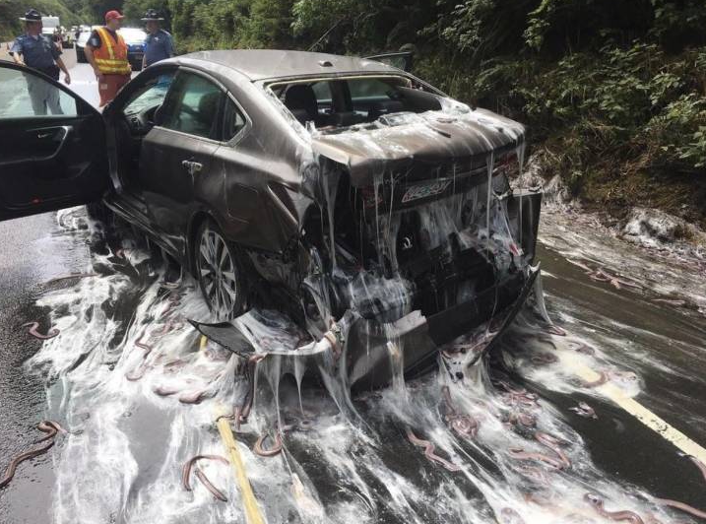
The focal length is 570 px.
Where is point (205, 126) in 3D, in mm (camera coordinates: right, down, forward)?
(-975, -894, 3759)

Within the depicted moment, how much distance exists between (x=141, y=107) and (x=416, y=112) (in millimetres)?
2585

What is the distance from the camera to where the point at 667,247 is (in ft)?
17.8

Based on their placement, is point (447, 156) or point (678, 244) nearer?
point (447, 156)

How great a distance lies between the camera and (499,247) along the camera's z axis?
368 cm

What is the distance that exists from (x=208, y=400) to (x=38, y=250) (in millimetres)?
3278

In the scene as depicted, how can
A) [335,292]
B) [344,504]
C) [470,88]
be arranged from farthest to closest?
[470,88]
[335,292]
[344,504]

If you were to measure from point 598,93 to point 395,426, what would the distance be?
206 inches

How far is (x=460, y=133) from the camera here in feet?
10.7

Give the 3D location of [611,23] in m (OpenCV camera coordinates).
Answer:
(3.25, -3.00, 7.13)

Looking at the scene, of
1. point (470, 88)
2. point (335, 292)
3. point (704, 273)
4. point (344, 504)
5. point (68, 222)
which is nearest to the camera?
point (344, 504)

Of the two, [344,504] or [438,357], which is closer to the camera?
[344,504]

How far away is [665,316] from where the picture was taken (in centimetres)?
426

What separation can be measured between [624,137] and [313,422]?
511cm

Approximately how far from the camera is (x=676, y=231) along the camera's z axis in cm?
547

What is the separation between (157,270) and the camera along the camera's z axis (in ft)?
16.3

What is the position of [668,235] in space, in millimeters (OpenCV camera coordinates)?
(3041, -252, 5500)

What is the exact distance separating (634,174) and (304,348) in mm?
4695

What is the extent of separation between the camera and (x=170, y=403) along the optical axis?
10.6 feet

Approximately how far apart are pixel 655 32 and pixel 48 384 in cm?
693

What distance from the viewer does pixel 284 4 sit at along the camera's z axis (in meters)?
15.9

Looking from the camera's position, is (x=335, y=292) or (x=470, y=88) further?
(x=470, y=88)

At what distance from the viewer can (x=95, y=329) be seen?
3.99m
